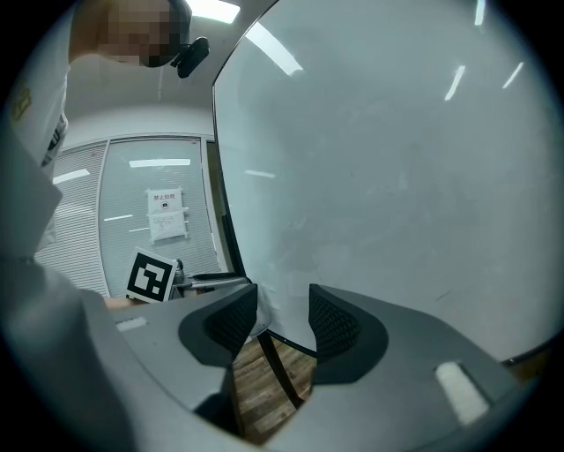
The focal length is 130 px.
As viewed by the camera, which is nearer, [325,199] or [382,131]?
[382,131]

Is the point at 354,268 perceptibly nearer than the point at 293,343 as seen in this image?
Yes

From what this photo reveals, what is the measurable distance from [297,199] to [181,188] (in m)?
1.404

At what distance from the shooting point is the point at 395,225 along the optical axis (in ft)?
0.321

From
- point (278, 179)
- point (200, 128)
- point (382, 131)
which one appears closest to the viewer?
point (382, 131)

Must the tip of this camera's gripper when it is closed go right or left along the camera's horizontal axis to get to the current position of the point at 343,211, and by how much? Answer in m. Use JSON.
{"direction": "right", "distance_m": 0.070}

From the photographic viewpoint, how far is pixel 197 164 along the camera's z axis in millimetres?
1240

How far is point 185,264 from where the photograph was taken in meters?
1.012

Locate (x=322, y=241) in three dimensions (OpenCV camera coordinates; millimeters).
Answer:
(47, 22, 153)

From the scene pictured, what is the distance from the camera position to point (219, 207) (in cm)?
133.5

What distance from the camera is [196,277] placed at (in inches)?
8.11

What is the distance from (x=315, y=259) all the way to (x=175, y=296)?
0.195 m

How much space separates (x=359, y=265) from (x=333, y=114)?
16.5 cm

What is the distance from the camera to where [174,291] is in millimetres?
138

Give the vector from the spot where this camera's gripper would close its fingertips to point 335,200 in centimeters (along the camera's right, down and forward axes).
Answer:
(6.3, -7.6, 2.9)

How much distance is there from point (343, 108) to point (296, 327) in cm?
33.0

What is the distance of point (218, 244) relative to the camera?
122.4 centimetres

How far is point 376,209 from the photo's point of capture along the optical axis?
108 millimetres

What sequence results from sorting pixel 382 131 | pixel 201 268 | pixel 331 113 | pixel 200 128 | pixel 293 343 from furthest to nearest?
pixel 200 128 → pixel 201 268 → pixel 293 343 → pixel 331 113 → pixel 382 131

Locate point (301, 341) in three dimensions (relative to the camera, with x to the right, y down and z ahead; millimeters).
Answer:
(37, 225, 203)

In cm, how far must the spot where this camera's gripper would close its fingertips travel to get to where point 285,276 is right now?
10.7

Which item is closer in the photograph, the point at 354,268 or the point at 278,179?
the point at 354,268

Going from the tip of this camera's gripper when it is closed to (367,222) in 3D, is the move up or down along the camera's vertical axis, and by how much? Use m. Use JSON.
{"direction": "up", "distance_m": 0.053}

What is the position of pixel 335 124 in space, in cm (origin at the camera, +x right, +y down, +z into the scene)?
(5.7, -10.5, 11.9)

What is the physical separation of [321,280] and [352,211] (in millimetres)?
95

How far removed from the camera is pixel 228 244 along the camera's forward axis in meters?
0.328

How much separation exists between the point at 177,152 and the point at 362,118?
1705mm
